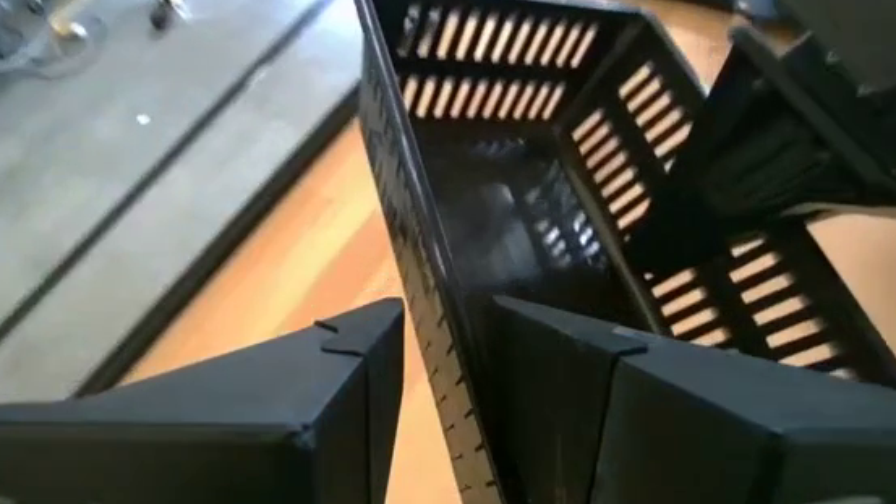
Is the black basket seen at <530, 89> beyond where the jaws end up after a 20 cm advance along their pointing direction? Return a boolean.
False
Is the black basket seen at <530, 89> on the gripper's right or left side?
The black basket seen at <530, 89>? right.
